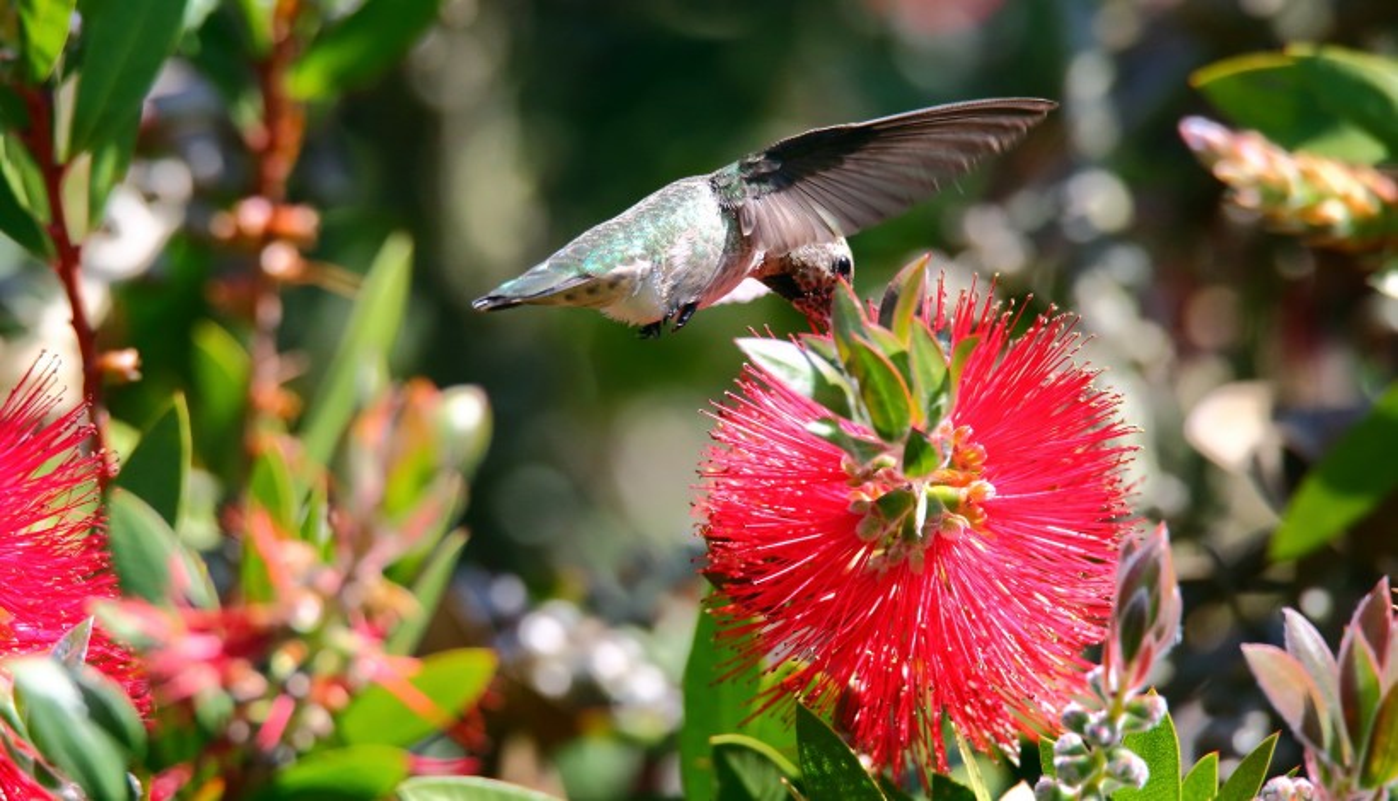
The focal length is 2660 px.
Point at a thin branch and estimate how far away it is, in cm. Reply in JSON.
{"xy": [69, 261], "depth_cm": 46.2}
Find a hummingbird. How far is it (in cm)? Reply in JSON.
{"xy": [768, 215], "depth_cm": 51.2}
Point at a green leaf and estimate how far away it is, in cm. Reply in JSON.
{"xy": [360, 348], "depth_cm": 53.1}
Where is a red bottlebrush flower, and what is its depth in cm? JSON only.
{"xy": [940, 571], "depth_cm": 43.3}
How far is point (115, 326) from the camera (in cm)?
61.1
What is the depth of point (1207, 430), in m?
0.608
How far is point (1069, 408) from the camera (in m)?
0.439
